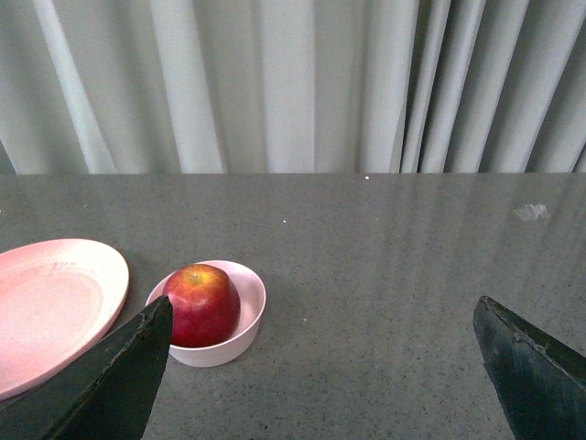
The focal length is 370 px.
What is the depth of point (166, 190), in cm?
66.7
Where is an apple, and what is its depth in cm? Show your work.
Pixel: (202, 293)
Edge pixels: (195, 263), (210, 345)
Size in pixels = sqrt((210 - 195)^2 + (345 - 263)^2) = 83 px
True size ≈ 8.1 cm
Distance = focal length * true size / size in pixels = 370 * 8.1 / 83 = 36.1 cm
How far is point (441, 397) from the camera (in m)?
0.33
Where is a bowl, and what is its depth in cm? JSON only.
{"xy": [247, 281], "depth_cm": 40.1}
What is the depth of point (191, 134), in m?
0.68
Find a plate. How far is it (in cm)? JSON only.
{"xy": [64, 286], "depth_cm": 44.5}
